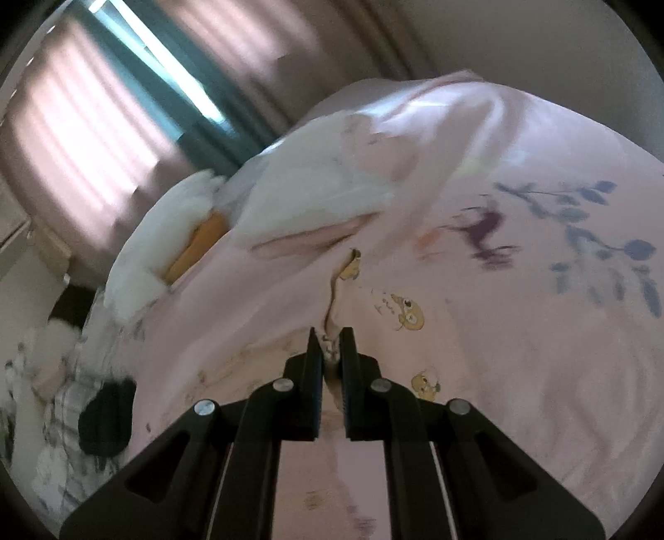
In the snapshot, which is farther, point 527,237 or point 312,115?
point 312,115

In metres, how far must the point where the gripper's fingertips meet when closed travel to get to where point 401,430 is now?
0.07

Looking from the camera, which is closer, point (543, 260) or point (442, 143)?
point (543, 260)

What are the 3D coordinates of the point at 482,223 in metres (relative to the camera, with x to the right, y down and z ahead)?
(0.184, -0.058, 0.275)

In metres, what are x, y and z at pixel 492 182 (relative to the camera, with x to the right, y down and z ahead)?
(0.227, -0.126, 0.296)

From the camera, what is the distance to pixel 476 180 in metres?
0.31

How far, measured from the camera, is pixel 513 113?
1.039 feet

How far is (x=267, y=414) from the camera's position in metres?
0.06

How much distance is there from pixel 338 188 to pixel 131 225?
130.1 cm

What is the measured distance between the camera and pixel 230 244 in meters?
0.53

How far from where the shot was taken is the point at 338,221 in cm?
32.5

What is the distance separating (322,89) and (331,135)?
31.85 inches

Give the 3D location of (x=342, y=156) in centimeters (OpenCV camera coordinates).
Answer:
(1.3, -15.9, 33.1)

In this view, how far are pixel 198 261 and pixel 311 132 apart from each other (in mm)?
402

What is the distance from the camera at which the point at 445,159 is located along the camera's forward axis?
0.34 meters

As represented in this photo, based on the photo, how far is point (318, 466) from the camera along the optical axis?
20.6 cm

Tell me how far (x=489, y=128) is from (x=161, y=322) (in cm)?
83.7

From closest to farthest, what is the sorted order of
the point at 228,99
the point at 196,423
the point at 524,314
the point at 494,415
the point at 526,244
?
1. the point at 196,423
2. the point at 494,415
3. the point at 524,314
4. the point at 526,244
5. the point at 228,99

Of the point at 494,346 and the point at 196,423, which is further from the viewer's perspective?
the point at 494,346

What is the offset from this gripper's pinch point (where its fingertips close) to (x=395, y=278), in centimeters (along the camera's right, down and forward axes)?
(7.5, -2.7, 17.8)

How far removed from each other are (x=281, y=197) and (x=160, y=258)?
1.300 feet

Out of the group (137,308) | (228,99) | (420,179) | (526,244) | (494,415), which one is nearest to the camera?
(494,415)

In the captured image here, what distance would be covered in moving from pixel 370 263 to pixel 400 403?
275mm

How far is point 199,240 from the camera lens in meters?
0.58

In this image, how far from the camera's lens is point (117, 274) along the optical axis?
54.7 cm

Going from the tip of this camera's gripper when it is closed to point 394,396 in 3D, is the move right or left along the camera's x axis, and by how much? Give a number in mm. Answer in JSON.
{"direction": "right", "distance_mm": 18}

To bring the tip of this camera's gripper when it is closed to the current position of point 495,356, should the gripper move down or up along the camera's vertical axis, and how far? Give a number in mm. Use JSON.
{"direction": "down", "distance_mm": 40}
